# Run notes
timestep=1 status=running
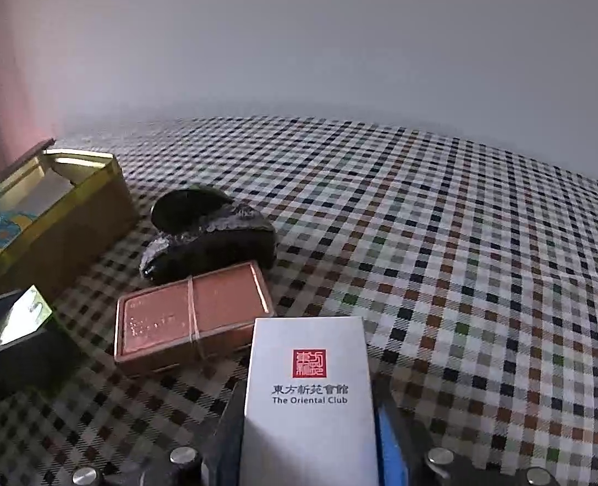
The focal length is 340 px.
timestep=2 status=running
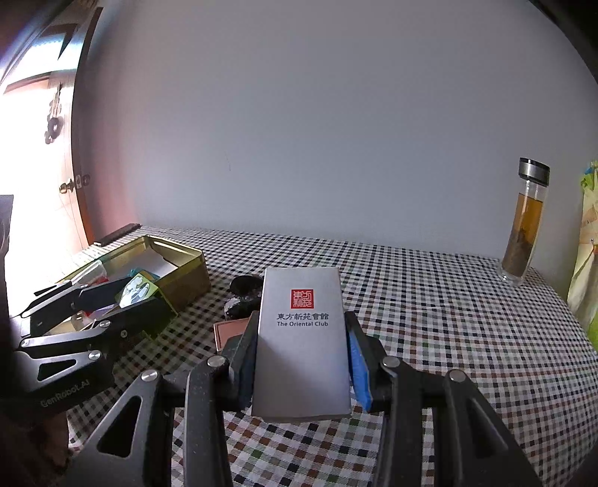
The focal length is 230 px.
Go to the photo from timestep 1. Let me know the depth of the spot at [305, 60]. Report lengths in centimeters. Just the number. 32.3
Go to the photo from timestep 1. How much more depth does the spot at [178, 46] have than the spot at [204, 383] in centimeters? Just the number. 23.1
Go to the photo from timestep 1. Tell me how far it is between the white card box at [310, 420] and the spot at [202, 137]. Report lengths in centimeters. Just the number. 32.4
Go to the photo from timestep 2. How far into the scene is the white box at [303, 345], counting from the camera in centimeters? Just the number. 9.1
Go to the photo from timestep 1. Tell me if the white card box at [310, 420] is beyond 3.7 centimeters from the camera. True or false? True
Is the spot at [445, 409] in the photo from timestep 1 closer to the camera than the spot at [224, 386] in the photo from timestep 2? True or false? False
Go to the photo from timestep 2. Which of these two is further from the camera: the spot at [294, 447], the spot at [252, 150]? spot at [252, 150]
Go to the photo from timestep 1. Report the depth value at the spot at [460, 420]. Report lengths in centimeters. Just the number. 10.4
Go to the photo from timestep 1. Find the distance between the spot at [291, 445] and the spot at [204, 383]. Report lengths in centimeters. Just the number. 5.8
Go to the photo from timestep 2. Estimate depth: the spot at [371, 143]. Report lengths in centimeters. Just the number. 34.8
